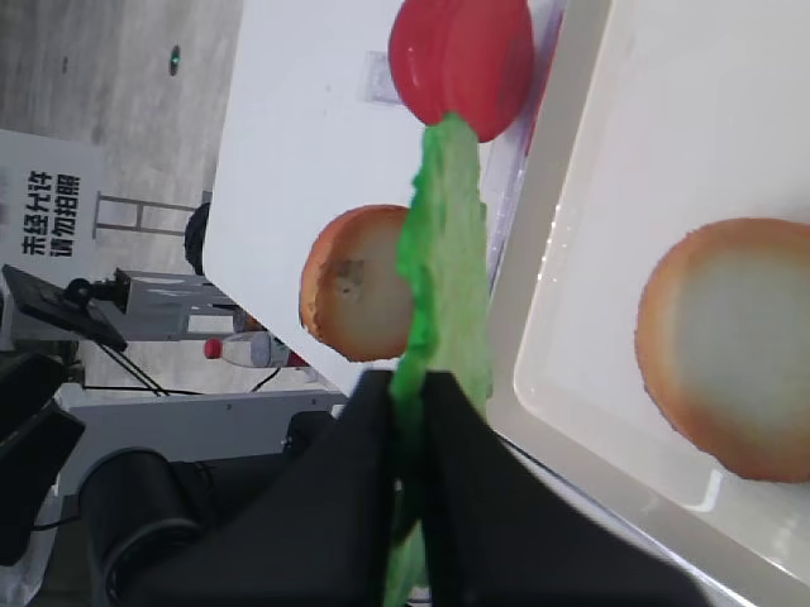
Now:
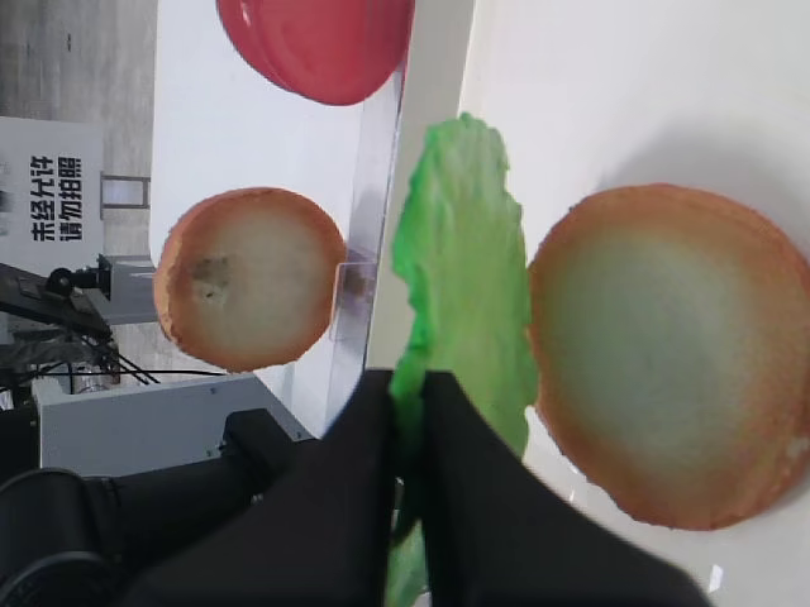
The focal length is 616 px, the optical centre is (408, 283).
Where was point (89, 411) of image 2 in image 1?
[111, 417]
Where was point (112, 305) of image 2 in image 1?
[125, 318]
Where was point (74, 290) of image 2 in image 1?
[90, 301]
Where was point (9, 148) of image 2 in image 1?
[9, 161]
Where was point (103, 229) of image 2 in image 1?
[94, 248]
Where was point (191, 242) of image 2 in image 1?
[340, 244]
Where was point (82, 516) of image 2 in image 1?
[178, 492]
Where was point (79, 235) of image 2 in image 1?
[69, 252]
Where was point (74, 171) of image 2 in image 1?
[71, 189]
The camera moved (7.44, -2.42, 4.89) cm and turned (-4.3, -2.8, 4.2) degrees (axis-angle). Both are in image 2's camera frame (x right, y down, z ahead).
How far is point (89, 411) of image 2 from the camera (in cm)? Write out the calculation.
Same point in image 1: (111, 417)
Lens distortion: small
Corrected for the turn = (111, 417) rotated by (4.3, 2.8, -4.2) degrees = (160, 386)
Shift in x = 160 - 89 = 71 px
Pixels from centre = 160 - 408 = -248 px
Depth = (focal length * move right - pixels from centre * move ahead) / shift = (616 * 7.44 - (-248) * 4.89) / 71 = (4583.04 - (-1212.72)) / 71 = 5795.76 / 71 = 81.6 cm
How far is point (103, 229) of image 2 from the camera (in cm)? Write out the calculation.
Same point in image 1: (94, 248)
Lens distortion: small
Corrected for the turn = (94, 248) rotated by (4.3, 2.8, -4.2) degrees = (126, 224)
Shift in x = 126 - 103 = 23 px
Pixels from centre = 126 - 408 = -282 px
Depth = (focal length * move right - pixels from centre * move ahead) / shift = (616 * 7.44 - (-282) * 4.89) / 23 = (4583.04 - (-1378.98)) / 23 = 5962.02 / 23 = 259.2 cm
